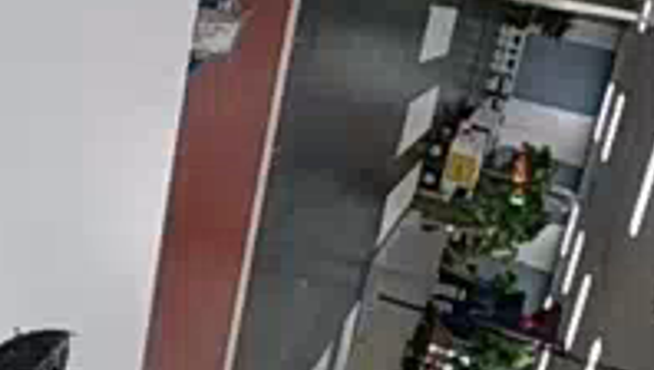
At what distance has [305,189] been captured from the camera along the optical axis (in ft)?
13.42

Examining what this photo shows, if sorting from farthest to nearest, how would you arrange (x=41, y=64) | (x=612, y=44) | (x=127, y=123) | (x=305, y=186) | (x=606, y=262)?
(x=612, y=44) → (x=606, y=262) → (x=305, y=186) → (x=127, y=123) → (x=41, y=64)

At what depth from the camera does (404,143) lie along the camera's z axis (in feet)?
22.50

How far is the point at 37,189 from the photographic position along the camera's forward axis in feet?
1.33

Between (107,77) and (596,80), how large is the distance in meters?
12.92

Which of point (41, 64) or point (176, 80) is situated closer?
point (41, 64)

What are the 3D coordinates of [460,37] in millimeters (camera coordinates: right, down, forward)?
(1626, -1784, 8506)

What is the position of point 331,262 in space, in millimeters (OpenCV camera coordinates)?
(43, 549, 5179)

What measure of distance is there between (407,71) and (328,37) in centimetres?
243.1

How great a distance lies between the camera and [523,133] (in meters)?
12.40

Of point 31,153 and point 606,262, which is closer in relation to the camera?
point 31,153

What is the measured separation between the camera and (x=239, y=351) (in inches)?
146.51

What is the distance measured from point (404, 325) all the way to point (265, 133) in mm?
6677

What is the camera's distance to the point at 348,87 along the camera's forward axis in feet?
14.32

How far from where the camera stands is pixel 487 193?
996.4 centimetres

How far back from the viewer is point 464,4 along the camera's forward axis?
8233 mm

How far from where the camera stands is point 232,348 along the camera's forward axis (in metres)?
3.64

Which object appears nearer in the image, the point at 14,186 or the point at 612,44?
the point at 14,186

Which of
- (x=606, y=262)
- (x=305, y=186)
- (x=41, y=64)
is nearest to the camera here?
(x=41, y=64)

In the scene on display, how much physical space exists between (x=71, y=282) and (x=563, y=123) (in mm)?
12481

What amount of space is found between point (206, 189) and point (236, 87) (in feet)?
1.34

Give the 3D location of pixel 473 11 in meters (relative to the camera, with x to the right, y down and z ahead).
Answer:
(1.866, -2.199, 8.859)

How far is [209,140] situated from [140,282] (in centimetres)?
215.4
